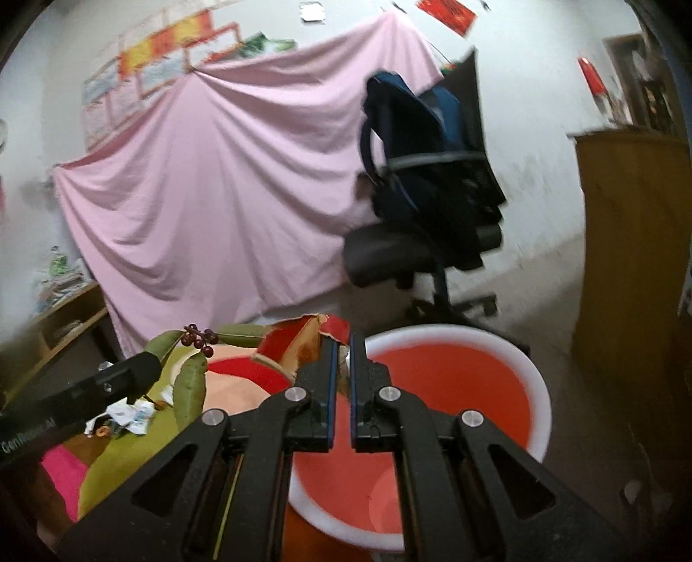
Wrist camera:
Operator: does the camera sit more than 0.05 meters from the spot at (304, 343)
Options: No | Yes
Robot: Yes
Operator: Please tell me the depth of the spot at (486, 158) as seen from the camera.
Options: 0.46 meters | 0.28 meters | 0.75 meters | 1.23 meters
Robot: 0.46 meters
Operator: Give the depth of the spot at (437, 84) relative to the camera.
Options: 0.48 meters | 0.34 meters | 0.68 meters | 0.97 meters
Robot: 0.68 meters
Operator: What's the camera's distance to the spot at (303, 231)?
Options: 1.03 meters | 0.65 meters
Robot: 1.03 meters
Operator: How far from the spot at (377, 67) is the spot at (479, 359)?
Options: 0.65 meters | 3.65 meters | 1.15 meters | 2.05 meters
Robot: 1.15 meters
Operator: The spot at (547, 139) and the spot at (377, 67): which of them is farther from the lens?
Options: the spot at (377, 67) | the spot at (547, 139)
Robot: the spot at (547, 139)
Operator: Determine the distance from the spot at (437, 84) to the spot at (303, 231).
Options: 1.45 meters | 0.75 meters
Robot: 0.75 meters
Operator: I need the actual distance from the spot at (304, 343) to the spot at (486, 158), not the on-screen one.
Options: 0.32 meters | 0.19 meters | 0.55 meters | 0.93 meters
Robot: 0.55 meters
